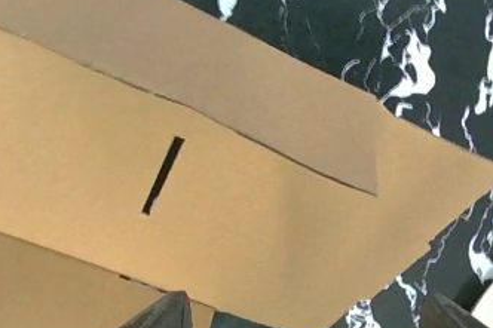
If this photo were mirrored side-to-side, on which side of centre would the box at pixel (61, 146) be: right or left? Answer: right
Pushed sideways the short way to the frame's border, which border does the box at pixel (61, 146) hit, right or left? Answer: left
